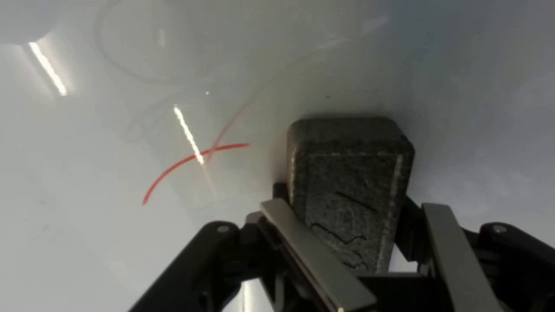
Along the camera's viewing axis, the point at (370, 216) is 5.4 in out.
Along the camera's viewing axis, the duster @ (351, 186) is 5.2 in out.
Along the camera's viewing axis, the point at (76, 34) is 5.1 in out.
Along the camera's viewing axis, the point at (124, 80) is 5.5 in out.
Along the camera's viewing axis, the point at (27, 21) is 5.0 in out.
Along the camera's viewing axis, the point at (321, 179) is 5.1 in out.
